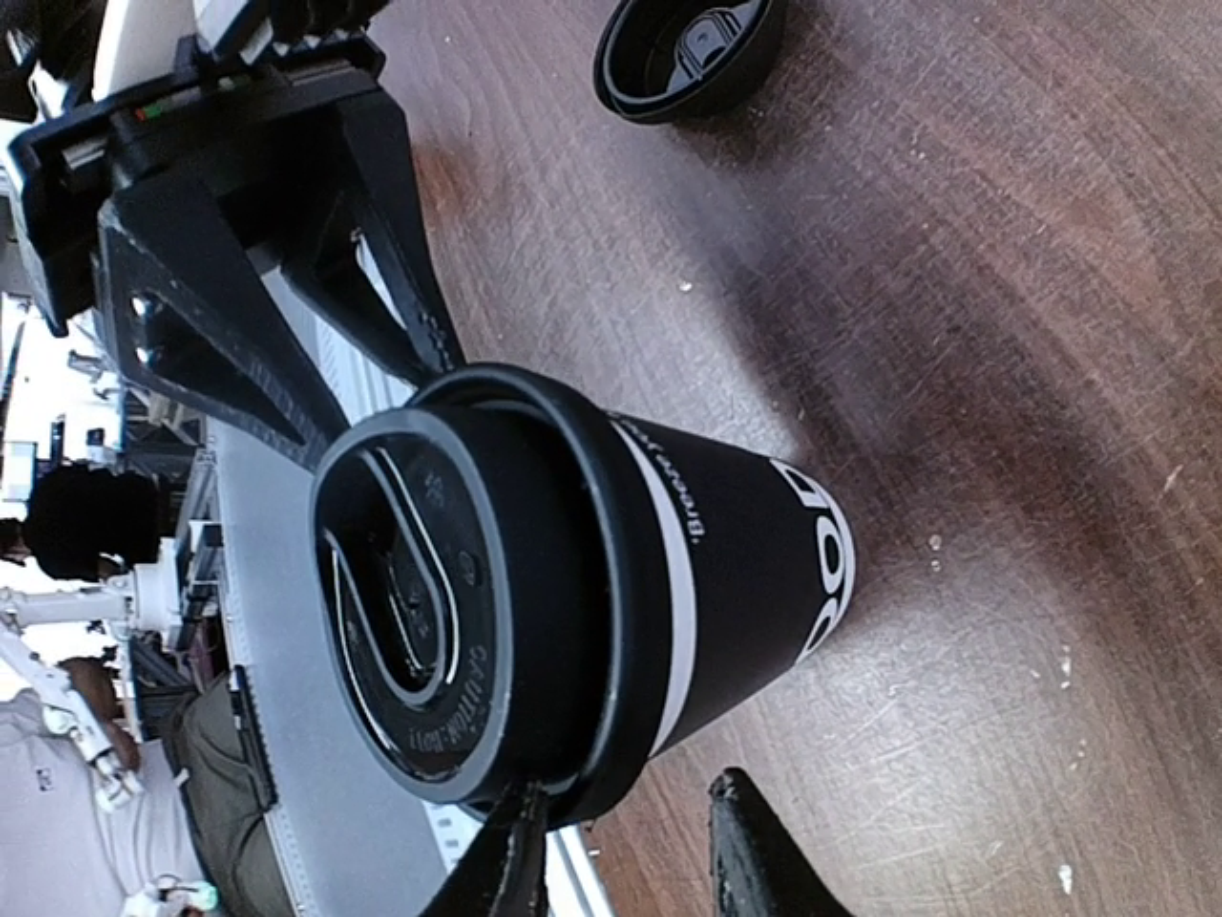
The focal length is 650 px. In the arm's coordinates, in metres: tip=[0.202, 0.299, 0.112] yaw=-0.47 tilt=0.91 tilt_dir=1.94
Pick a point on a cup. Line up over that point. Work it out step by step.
Cup: pixel (562, 581)
Going straight down, the gripper lands at: (631, 800)
Error right in the picture ≈ 0.001 m
Error up in the picture ≈ 0.036 m
Picture right, in the arm's axes = (cos(yaw), sin(yaw)) = (cos(-0.47), sin(-0.47)) = (0.892, -0.453)
Picture up, in the arm's axes = (-sin(yaw), cos(yaw)) = (0.453, 0.892)
Move = error right × picture right + error up × picture up = 0.001 × (0.892, -0.453) + 0.036 × (0.453, 0.892) = (0.017, 0.032) m
Goal = tip + move = (0.202, 0.299) + (0.017, 0.032) = (0.219, 0.331) m
Distance to move = √(0.017² + 0.032²) = 0.036 m
Lined up before moving (within 0.02 m)? 0.036 ≥ 0.02, so no
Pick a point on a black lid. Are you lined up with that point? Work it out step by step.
Black lid: pixel (676, 58)
Going straight down, the gripper lands at: (631, 800)
Error right in the picture ≈ -0.055 m, ignoring height (the point only appears right of the landing spot because of the viewpoint)
Error up in the picture ≈ 0.229 m
Picture right, in the arm's axes = (cos(yaw), sin(yaw)) = (cos(-0.47), sin(-0.47)) = (0.892, -0.453)
Picture up, in the arm's axes = (-sin(yaw), cos(yaw)) = (0.453, 0.892)
Move = error right × picture right + error up × picture up = -0.055 × (0.892, -0.453) + 0.229 × (0.453, 0.892) = (0.055, 0.229) m
Goal = tip + move = (0.202, 0.299) + (0.055, 0.229) = (0.257, 0.528) m
Distance to move = √(0.055² + 0.229²) = 0.236 m
Lined up (within 0.02 m)? 0.236 ≥ 0.02, so no
